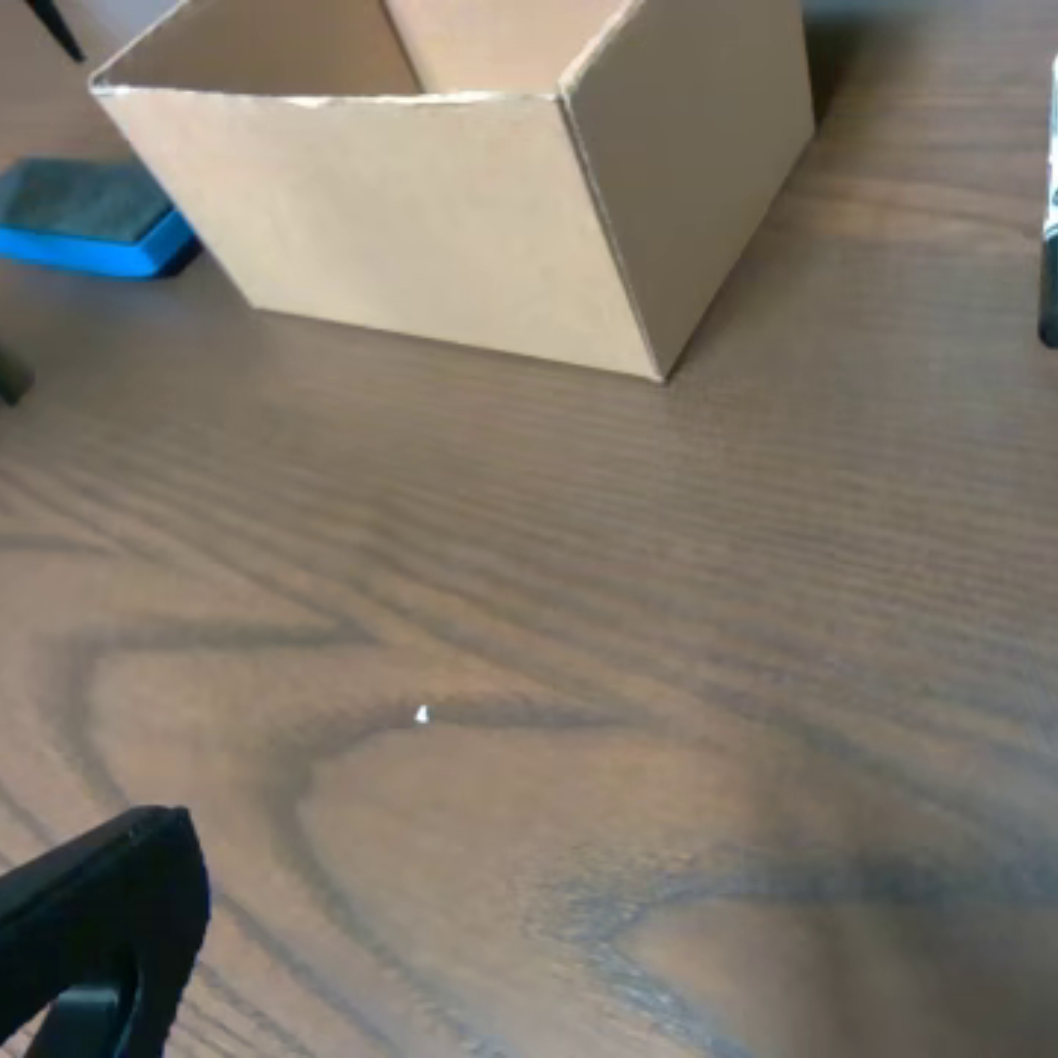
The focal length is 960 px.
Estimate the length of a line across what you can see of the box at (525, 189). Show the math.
Real size ≈ 21.2 cm
Opposite edges: (168, 189), (777, 189)
Size in pixels = 777 - 168 = 609 px
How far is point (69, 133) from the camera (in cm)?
55.0
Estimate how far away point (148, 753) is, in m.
0.27
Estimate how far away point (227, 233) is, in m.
0.34
